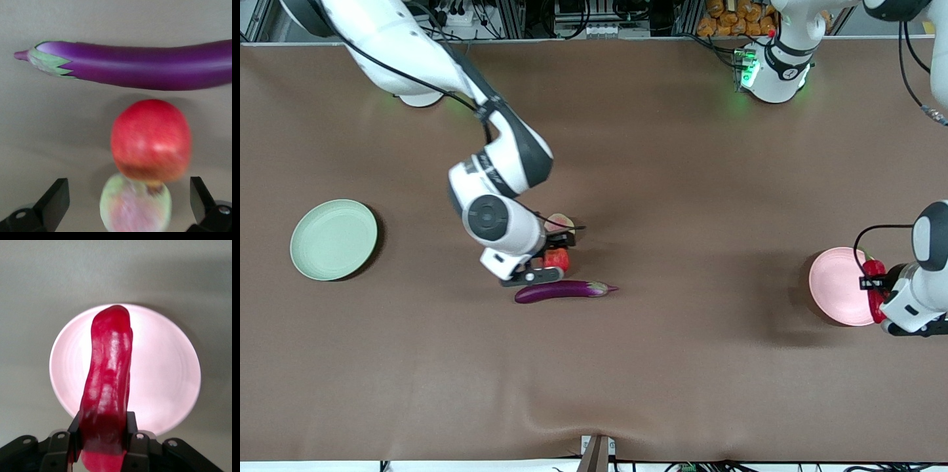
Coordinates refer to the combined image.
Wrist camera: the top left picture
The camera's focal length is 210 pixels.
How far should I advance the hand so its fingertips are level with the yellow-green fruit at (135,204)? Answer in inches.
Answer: 1.4 in
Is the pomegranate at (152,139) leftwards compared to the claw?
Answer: nope
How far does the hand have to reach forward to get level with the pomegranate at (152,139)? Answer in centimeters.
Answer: 1.1 cm
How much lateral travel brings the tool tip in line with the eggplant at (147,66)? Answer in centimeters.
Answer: right 1.5 cm
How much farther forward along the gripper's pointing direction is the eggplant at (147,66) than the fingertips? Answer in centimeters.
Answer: 3.8 cm
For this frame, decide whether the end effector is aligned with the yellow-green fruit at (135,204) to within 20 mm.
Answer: nope
